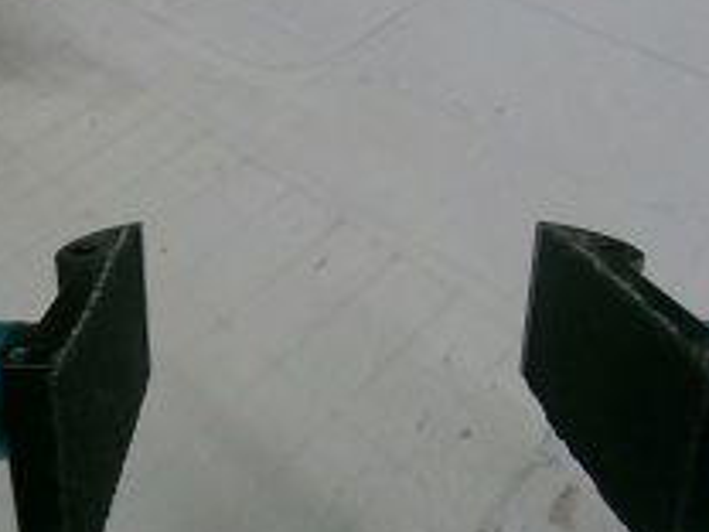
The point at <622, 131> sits 0.242 m from the camera.
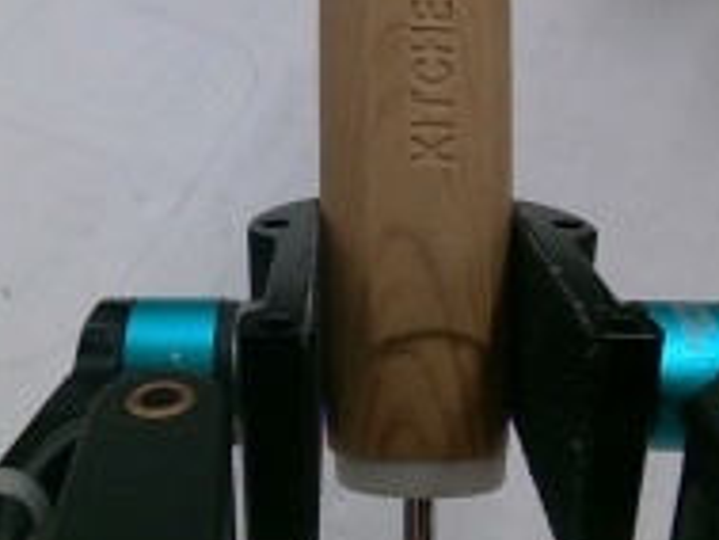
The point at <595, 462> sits 0.068 m from the camera.
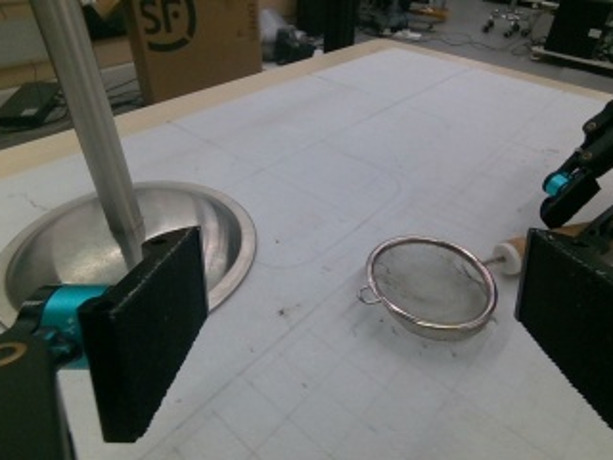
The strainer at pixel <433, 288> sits 0.237 m from the camera.
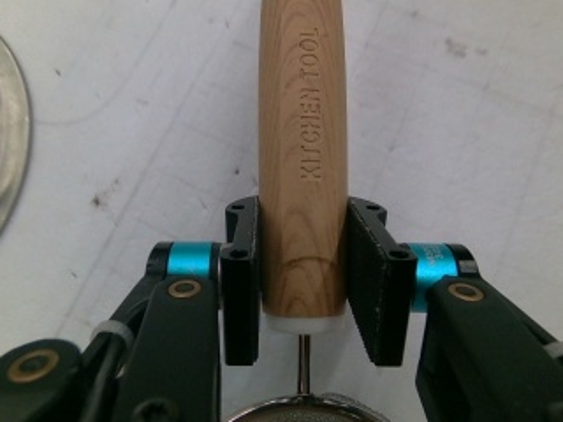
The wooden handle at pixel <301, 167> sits 0.084 m from the camera.
